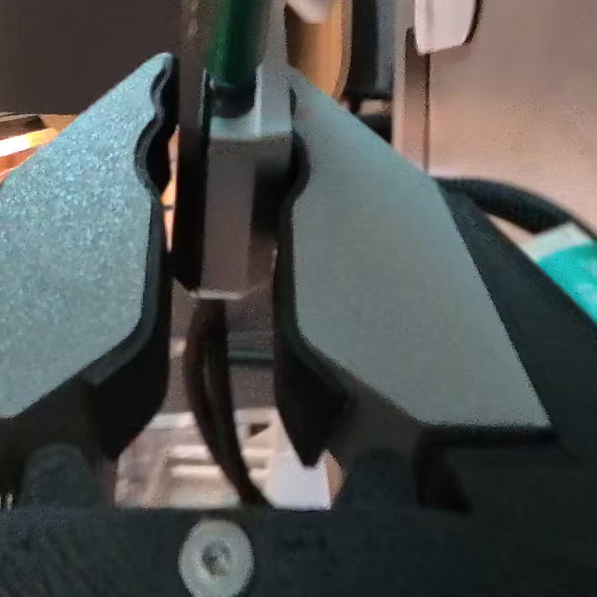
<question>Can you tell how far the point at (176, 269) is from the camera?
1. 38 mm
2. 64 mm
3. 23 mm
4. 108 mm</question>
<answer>4</answer>
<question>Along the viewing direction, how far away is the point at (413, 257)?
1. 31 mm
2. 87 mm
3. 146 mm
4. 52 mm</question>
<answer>2</answer>
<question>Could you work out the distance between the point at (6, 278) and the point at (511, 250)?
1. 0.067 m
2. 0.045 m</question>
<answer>1</answer>
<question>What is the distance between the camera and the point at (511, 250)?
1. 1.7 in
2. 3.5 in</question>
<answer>2</answer>
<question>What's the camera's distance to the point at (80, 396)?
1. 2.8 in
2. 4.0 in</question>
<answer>1</answer>
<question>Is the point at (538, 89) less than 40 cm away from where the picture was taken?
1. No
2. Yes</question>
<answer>2</answer>
